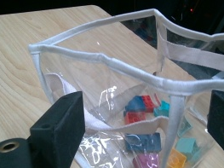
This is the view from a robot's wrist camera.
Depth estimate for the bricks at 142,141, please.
31.0 centimeters
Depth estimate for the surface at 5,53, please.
41.4 centimeters
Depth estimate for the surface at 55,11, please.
58.4 centimeters
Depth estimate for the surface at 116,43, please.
52.5 centimeters
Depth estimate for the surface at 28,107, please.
32.8 centimeters
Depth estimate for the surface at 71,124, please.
8.2 centimeters
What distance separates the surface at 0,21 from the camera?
49.2 centimeters
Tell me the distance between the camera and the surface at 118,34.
56.1 centimeters
